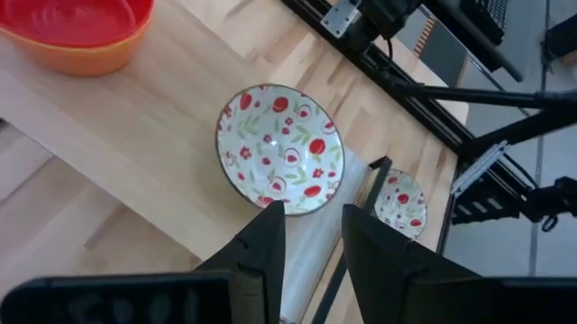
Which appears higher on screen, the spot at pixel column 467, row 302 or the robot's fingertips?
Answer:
In the 2D image, the robot's fingertips appear higher than the spot at pixel column 467, row 302.
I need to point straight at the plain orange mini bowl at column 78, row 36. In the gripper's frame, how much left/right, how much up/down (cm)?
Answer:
It's 19.6 centimeters left and 7.5 centimeters up in the gripper's frame.
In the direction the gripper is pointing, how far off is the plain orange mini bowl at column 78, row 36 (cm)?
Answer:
Approx. 17.7 centimeters.
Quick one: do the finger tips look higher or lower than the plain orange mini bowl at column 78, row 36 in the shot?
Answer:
In the shot, the finger tips appear lower than the plain orange mini bowl at column 78, row 36.
